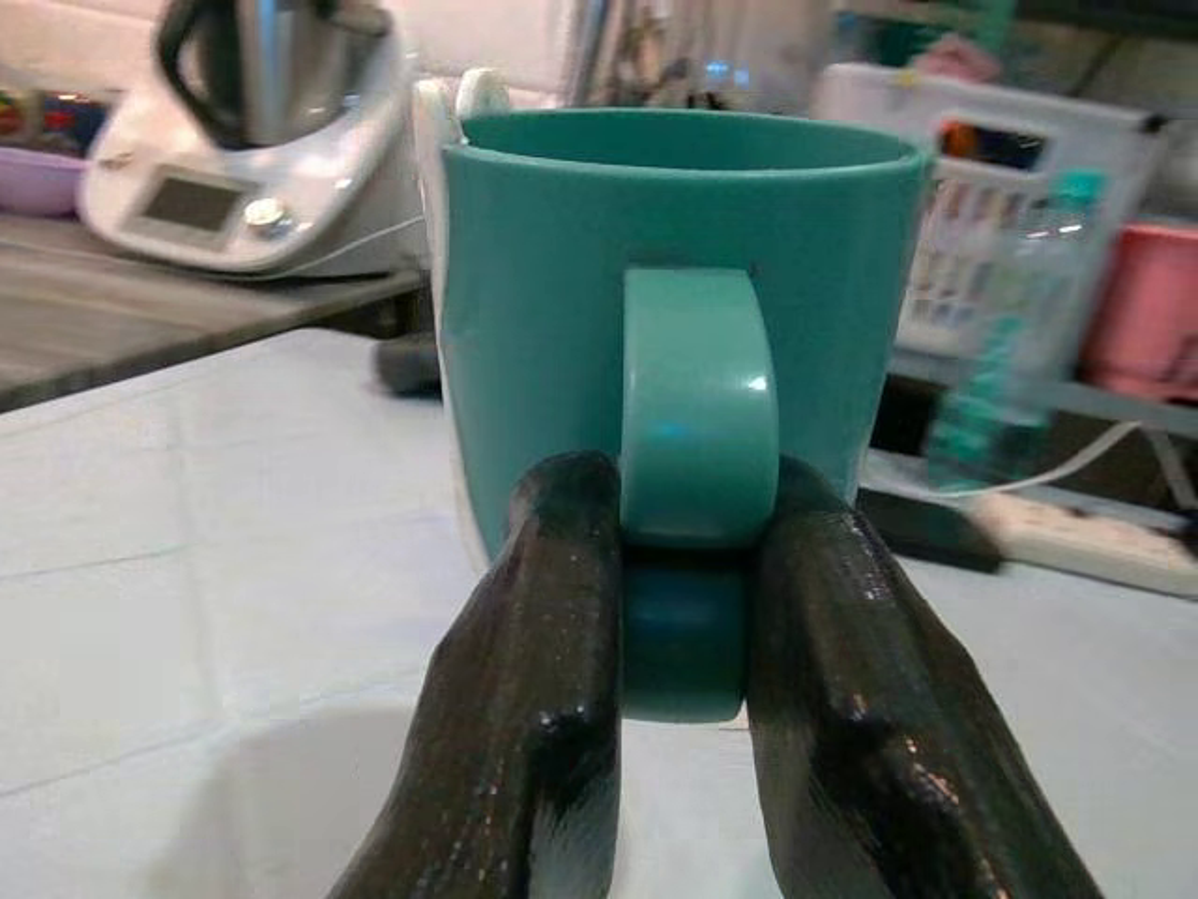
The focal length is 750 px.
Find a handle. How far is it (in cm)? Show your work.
Pixel: (697, 427)
Opposite edges: (624, 408), (775, 408)
Apparent size = 775 - 624 = 151 px
Real size ≈ 1.5 cm
Depth = focal length * real size / apparent size = 750 * 1.5 / 151 = 7.5 cm
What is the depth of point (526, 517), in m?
0.079
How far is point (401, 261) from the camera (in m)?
0.914
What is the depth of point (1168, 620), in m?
0.415
